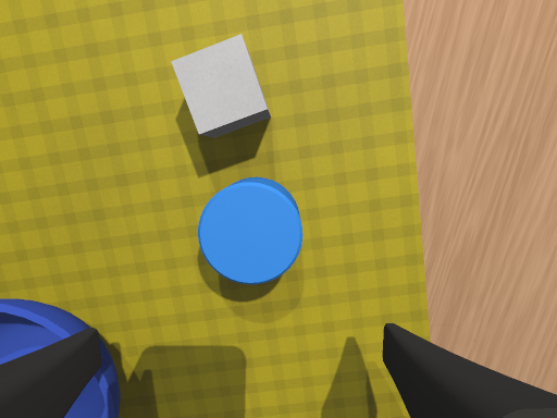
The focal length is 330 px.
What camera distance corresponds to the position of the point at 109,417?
0.371 feet

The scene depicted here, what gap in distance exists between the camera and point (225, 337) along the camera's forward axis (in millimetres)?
138

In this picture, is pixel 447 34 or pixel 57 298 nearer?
pixel 447 34

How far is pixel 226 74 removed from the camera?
0.323 feet

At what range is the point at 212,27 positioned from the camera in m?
0.118

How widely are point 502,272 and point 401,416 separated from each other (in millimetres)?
75

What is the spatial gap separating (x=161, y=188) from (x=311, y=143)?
61 millimetres

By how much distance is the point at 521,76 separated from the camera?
0.388ft

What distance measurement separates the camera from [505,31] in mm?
116

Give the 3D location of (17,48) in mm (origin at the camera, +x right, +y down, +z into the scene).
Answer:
(-96, -59, 121)

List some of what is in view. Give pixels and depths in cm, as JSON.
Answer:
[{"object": "bowl", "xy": [37, 336], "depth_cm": 13.6}, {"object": "cylinder", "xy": [250, 231], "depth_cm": 10.5}, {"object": "block", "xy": [221, 87], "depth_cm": 9.9}]

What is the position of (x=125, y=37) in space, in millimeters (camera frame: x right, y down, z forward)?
(-56, -62, 119)

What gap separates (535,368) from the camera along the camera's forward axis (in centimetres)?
13.7

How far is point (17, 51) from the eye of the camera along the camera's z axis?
121mm

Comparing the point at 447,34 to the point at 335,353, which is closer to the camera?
the point at 447,34

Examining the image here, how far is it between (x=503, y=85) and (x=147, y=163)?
0.444 feet

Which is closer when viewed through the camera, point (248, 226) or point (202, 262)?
point (248, 226)
